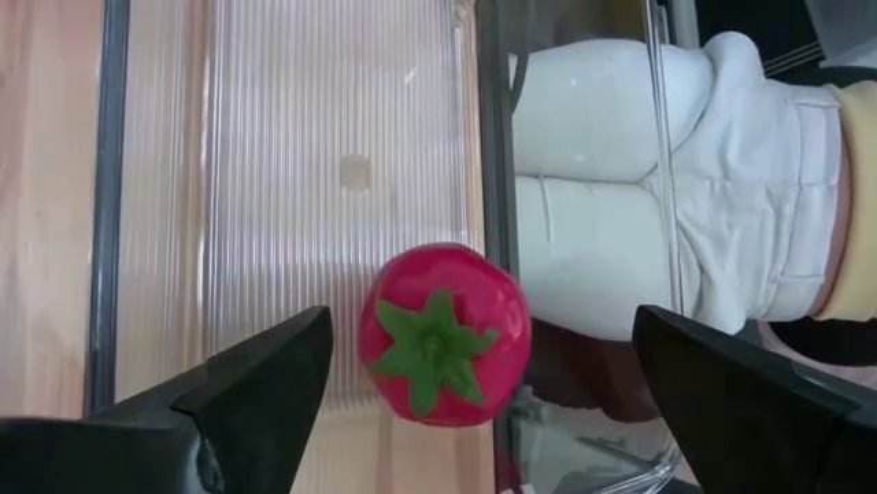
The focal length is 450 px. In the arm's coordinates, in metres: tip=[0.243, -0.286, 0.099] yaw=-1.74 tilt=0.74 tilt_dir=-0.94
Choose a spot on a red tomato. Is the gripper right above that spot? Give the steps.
Red tomato: pixel (444, 334)
Where the gripper would land: (416, 327)
Error right in the image: about 0.009 m
Error up in the image: about -0.003 m
Image right, in the arm's axes = (cos(yaw), sin(yaw)) = (cos(-1.74), sin(-1.74)) = (-0.168, -0.986)
Image up, in the arm's axes = (-sin(yaw), cos(yaw)) = (0.986, -0.168)
Move = error right * image right + error up * image up = 0.009 * (-0.168, -0.986) + (-0.003) * (0.986, -0.168) = (-0.004, -0.008) m
Goal = tip + move = (0.243, -0.286) + (-0.004, -0.008) = (0.239, -0.294) m
Length of the move = sqrt((-0.004)^2 + (-0.008)^2) = 0.009 m
Lined up (within 0.02 m)? 0.009 < 0.02, so yes
